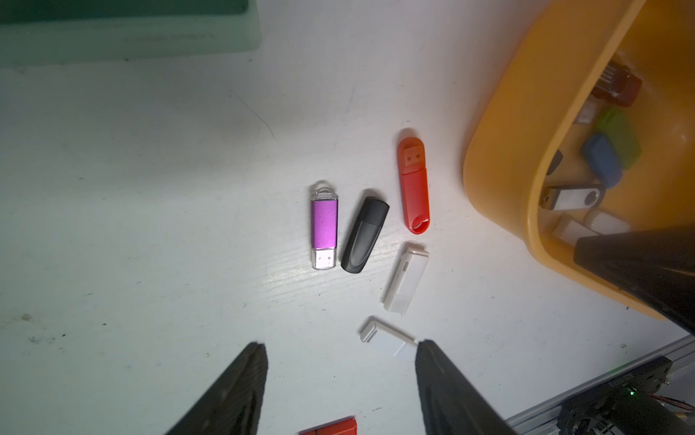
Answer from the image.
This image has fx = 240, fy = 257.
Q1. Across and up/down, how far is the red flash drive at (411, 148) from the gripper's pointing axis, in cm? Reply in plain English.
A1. In the gripper frame, pointing the fingers straight at the red flash drive at (411, 148) calls for a shift of 4.2 cm right and 5.4 cm up.

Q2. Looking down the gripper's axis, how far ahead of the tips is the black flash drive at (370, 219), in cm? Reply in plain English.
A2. 8.1 cm ahead.

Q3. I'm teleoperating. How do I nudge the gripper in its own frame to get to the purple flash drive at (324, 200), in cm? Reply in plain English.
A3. 1.3 cm left, 2.7 cm up and 7.7 cm forward, gripper frame.

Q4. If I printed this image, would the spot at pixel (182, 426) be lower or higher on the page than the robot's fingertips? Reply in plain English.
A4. The spot at pixel (182, 426) is lower in the image.

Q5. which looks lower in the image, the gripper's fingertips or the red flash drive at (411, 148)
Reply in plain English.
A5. The gripper's fingertips are lower in the image.

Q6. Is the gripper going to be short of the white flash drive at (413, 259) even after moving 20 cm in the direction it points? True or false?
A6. False

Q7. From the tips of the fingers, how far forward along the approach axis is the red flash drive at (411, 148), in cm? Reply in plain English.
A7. Close to 9.2 cm.

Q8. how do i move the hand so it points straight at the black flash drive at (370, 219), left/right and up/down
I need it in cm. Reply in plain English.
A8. Move the gripper 1.7 cm right and 1.2 cm up.

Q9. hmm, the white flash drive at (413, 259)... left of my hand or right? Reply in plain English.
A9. Hmm, right.

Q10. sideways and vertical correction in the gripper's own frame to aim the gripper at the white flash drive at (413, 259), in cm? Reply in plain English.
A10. The in-plane displacement from the gripper axis to the white flash drive at (413, 259) amounts to 5.2 cm right and 2.2 cm down.

